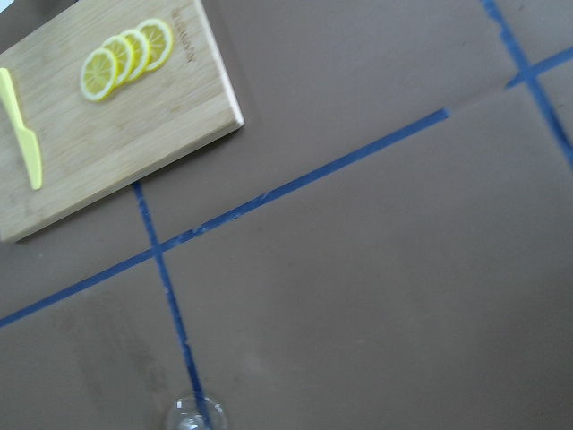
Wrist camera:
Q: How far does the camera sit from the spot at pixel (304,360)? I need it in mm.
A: It's 392 mm away.
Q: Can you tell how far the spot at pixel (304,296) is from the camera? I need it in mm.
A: 399 mm from the camera.
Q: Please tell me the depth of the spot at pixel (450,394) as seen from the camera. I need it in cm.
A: 35.4 cm from the camera.
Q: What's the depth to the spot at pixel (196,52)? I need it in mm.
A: The spot at pixel (196,52) sits about 446 mm away.
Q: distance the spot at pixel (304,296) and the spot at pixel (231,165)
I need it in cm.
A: approx 15.7 cm
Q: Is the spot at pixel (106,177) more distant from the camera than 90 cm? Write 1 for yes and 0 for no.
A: 0
